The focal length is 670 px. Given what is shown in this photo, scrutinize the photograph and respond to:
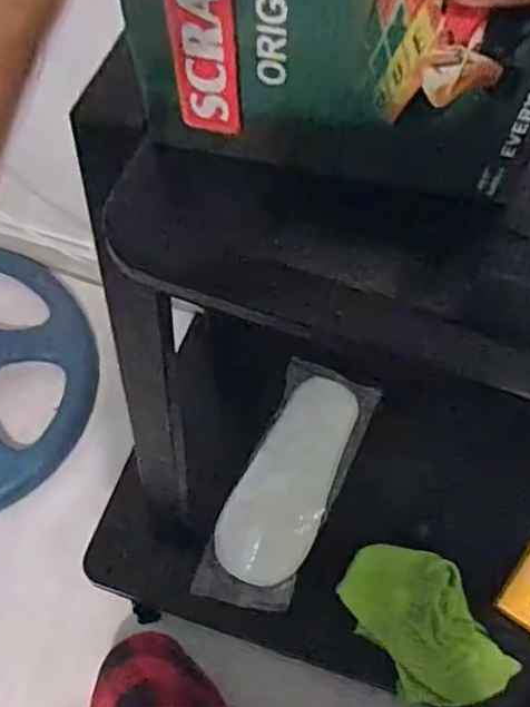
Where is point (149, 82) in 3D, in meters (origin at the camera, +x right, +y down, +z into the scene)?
(-0.052, -0.119, 0.341)

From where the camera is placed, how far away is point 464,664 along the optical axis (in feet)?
2.14

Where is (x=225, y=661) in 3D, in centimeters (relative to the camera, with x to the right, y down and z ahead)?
(-4.5, 34.4, 69.6)

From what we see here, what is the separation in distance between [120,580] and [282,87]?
0.58 meters

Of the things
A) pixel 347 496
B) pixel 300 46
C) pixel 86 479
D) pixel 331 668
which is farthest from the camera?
pixel 86 479

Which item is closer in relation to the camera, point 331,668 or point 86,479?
point 331,668

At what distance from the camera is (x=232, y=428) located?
794 mm

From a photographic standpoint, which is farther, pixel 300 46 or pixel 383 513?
pixel 383 513

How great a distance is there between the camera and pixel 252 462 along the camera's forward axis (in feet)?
2.57

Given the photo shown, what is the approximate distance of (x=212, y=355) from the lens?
81.6cm

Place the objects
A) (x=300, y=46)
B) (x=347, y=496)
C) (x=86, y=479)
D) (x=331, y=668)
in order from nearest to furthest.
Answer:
(x=300, y=46) < (x=331, y=668) < (x=347, y=496) < (x=86, y=479)

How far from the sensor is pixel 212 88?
1.055 ft

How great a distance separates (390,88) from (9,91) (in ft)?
0.55

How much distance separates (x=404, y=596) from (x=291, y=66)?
0.56 metres

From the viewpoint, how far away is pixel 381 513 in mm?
777

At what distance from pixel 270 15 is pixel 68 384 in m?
0.69

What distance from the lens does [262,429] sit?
801 mm

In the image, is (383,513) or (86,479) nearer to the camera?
(383,513)

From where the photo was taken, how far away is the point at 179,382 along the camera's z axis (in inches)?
31.70

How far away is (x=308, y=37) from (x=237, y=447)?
0.55 meters

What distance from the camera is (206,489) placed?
0.77 metres

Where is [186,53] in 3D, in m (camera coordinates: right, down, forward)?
(-0.032, -0.119, 0.309)

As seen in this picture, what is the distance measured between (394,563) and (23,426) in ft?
1.64
